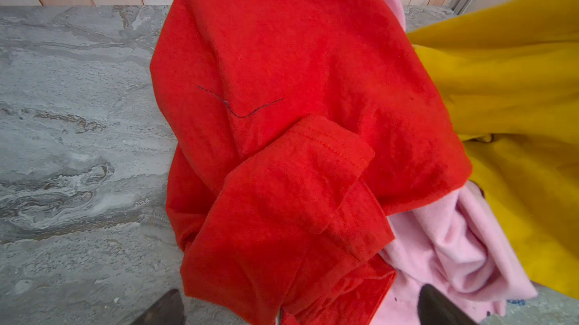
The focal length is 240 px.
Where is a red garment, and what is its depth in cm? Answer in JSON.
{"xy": [298, 99], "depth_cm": 16.6}
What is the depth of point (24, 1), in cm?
35.0
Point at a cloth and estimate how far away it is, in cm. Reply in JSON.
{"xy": [449, 249], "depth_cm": 14.6}
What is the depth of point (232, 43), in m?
0.160
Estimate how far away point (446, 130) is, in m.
0.141
